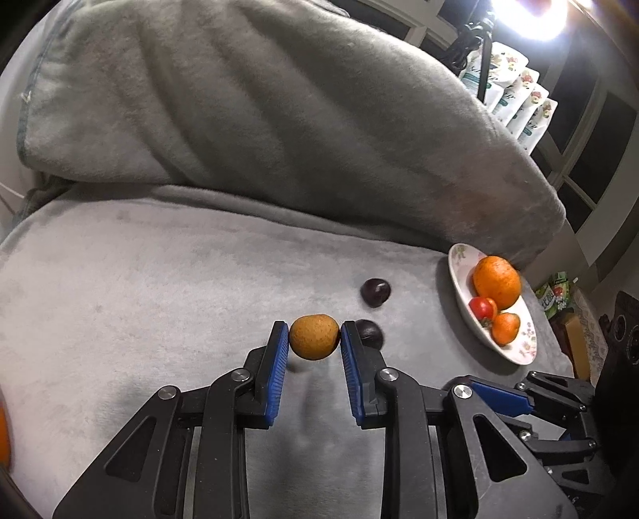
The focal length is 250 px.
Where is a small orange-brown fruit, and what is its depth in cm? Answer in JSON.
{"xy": [314, 337], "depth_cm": 11.9}
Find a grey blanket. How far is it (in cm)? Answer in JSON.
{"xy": [284, 103], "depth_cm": 14.7}
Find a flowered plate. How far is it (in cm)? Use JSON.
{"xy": [464, 256], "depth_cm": 28.2}
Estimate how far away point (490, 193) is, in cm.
23.8
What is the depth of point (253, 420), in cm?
6.5
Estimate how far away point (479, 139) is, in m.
0.18
